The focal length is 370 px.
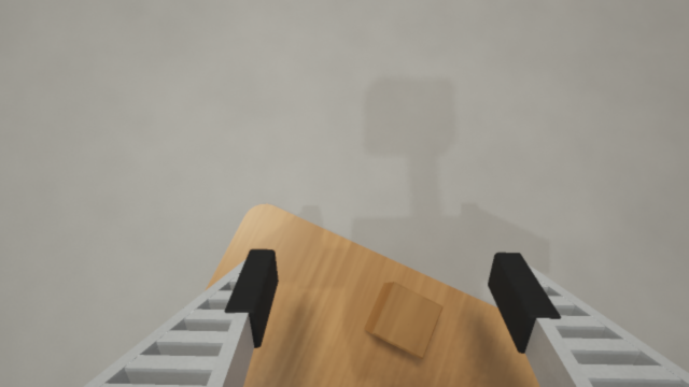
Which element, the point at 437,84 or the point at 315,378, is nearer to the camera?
the point at 315,378

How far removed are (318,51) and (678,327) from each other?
0.247m

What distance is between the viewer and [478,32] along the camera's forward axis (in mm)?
232

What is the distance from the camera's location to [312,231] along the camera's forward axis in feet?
0.616

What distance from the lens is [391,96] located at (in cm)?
21.4

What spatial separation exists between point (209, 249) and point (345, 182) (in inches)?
3.00

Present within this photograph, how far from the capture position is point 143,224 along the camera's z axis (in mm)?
182

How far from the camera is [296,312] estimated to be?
17.7 centimetres

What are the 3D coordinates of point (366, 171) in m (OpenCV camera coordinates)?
(0.012, -0.012, 0.201)

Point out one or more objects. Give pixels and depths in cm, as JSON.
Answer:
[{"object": "block", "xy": [404, 318], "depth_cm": 15.8}]

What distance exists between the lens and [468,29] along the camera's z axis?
0.759ft

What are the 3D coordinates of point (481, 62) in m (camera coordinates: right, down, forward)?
(0.084, -0.080, 0.226)

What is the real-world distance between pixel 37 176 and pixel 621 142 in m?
0.320

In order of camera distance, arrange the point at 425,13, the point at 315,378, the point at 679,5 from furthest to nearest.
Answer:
the point at 679,5, the point at 425,13, the point at 315,378

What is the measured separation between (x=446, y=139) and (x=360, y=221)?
0.070m

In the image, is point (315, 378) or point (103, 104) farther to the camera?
point (103, 104)

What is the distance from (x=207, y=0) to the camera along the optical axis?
0.218m

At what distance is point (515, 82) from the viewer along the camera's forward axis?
22.5cm
